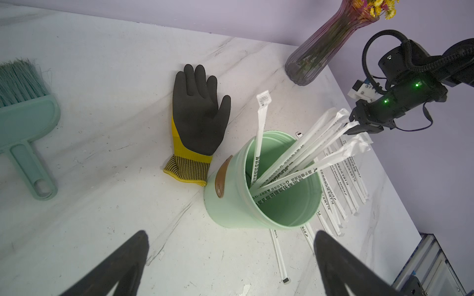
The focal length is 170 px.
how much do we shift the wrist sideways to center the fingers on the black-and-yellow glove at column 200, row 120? 64 millimeters left
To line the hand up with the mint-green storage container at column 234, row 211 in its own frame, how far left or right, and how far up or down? 2 millimeters right; 69 millimeters down
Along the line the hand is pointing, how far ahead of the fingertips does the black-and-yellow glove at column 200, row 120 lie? 248 millimeters
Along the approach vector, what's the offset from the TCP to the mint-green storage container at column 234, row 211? 84 millimeters
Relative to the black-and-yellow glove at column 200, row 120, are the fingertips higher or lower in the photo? lower
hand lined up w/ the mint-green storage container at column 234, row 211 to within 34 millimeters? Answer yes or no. no
